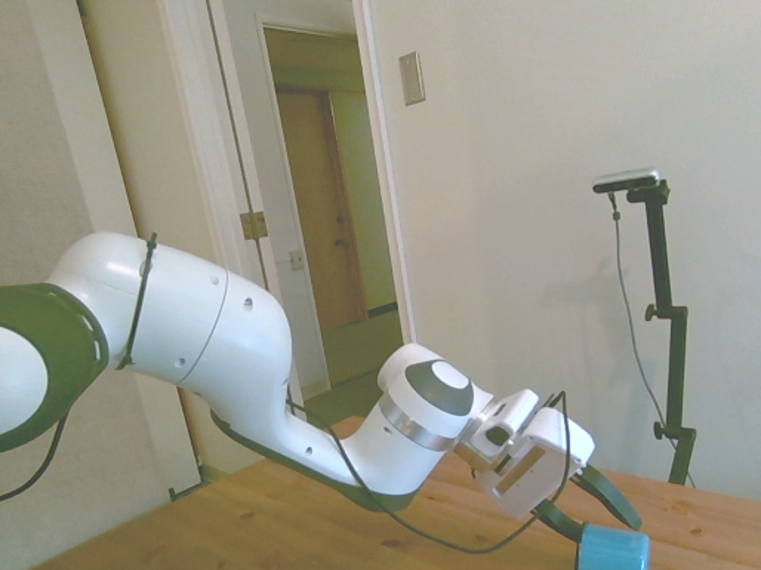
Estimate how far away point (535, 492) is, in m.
0.717
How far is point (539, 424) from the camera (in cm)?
64.8
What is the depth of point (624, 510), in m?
0.664
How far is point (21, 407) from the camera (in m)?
0.360
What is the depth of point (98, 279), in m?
0.432
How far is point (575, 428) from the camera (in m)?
0.650
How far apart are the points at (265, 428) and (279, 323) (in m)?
0.106
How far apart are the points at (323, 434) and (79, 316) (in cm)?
28.7
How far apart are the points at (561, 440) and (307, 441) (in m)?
0.270
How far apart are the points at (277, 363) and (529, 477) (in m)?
0.346
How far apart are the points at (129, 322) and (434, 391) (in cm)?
29.2
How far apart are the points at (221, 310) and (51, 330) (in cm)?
12.5
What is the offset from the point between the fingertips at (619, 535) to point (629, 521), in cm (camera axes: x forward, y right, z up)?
-4.3, -0.1, 2.8
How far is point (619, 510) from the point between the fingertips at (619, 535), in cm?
6.0
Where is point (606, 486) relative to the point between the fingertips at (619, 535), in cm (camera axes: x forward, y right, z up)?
-3.4, -2.6, 6.6
